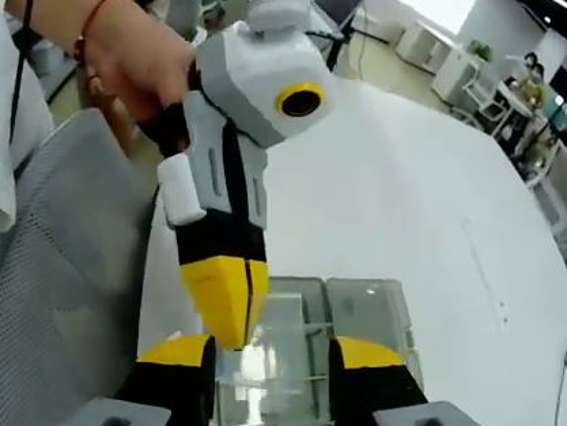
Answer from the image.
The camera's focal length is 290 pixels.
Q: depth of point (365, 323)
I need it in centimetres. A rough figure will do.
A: Somewhere near 31 centimetres.
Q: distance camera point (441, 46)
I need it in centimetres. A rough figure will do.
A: It's 354 centimetres away.
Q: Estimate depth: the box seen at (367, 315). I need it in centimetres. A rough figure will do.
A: Roughly 32 centimetres from the viewpoint.
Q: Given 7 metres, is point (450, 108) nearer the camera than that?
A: yes
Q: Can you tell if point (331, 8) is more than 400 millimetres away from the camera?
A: yes
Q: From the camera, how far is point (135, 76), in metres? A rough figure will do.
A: 0.15 metres, roughly.
